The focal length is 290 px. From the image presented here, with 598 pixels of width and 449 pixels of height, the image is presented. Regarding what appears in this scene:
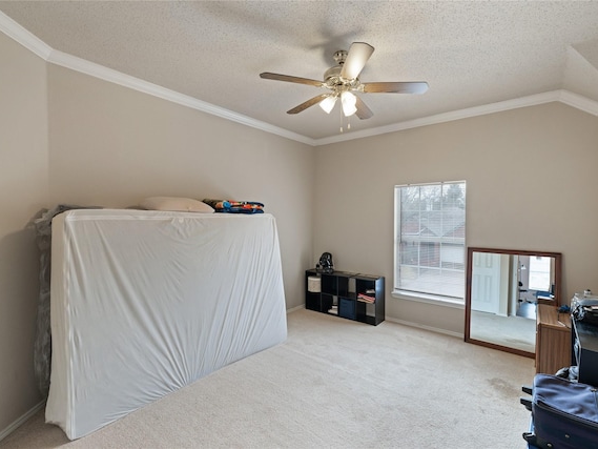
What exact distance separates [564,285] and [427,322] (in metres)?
1.50

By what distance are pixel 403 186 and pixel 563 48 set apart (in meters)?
2.07

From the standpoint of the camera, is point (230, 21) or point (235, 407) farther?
point (235, 407)

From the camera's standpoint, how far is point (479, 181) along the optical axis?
329cm

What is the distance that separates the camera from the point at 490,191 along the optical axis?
322cm

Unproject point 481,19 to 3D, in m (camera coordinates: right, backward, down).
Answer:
(1.15, -1.80, -1.29)

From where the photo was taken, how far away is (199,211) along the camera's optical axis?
2.89 metres

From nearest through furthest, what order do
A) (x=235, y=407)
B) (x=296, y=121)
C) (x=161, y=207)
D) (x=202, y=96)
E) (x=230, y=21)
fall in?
(x=230, y=21) < (x=235, y=407) < (x=161, y=207) < (x=202, y=96) < (x=296, y=121)

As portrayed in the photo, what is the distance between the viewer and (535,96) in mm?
2872

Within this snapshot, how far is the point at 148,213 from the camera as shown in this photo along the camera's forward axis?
2457 mm

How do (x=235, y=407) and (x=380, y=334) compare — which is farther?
(x=380, y=334)

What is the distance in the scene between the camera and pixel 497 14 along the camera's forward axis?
1.74m

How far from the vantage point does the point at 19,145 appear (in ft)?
7.01

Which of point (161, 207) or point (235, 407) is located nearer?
point (235, 407)

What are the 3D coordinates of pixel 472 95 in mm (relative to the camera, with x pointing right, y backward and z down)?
(1778, -2925, -1321)

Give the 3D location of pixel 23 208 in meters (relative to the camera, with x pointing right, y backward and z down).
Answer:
(-1.94, -2.18, -0.11)

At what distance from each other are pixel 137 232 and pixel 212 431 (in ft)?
5.03

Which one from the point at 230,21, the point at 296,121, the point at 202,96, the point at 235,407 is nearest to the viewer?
the point at 230,21

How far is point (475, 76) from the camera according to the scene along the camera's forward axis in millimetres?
2527

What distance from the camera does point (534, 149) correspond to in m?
2.95

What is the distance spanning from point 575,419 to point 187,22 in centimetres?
292

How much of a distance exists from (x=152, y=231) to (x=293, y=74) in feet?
5.88

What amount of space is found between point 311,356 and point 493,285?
218cm
